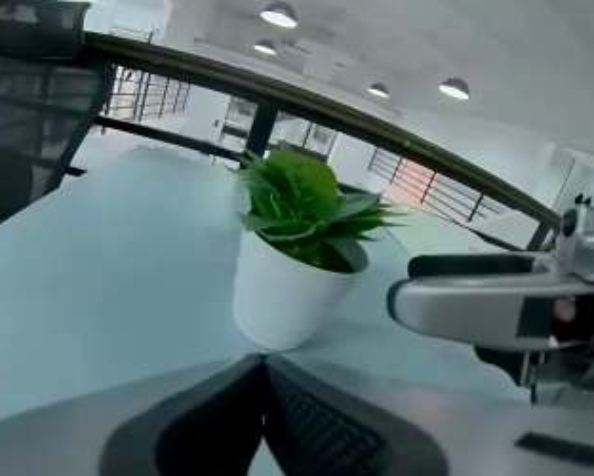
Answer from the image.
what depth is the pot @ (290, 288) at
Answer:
About 20 cm.
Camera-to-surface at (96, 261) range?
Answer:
It's 25 cm away.
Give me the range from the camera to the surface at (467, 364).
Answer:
It's roughly 33 cm from the lens.
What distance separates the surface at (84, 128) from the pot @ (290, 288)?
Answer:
Around 61 cm, point to point.
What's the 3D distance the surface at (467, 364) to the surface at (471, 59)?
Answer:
I get 608 cm.
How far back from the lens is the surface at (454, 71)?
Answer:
Roughly 494 cm from the viewpoint.
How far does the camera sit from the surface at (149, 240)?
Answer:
Looks like 32 cm.
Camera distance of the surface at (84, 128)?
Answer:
It's 49 cm away.
